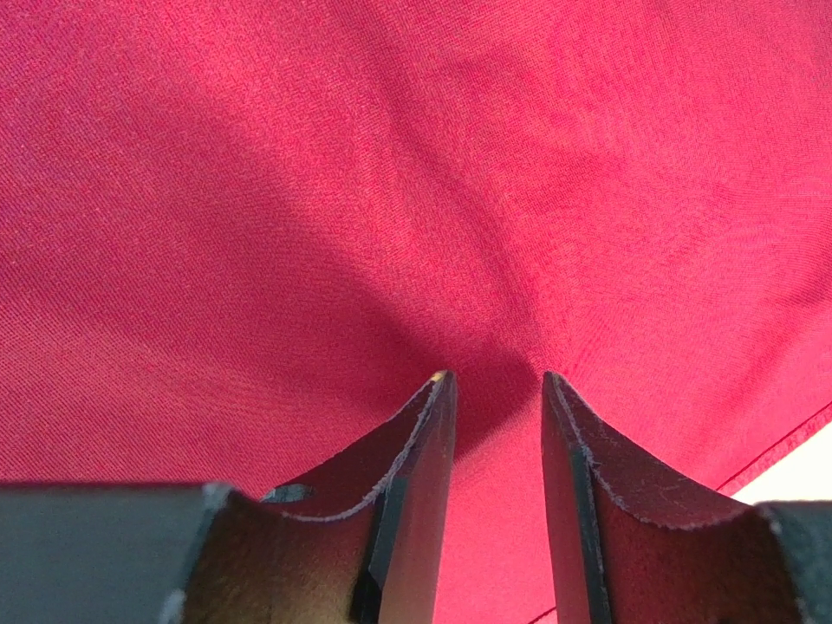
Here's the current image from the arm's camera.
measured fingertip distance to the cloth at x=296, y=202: 3 in
